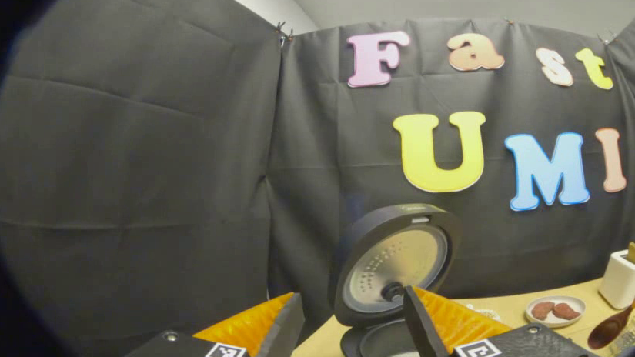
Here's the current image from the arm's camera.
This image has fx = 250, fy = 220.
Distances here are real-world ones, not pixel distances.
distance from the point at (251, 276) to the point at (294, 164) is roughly 23 in
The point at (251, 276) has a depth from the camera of 37 in.
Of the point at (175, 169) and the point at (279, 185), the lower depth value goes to the point at (175, 169).
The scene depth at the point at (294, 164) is 42 in.
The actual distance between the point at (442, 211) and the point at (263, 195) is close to 33 in.
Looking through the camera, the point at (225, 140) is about 36 in away.
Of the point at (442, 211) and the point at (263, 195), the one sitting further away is the point at (263, 195).
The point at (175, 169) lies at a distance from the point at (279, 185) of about 19 in.
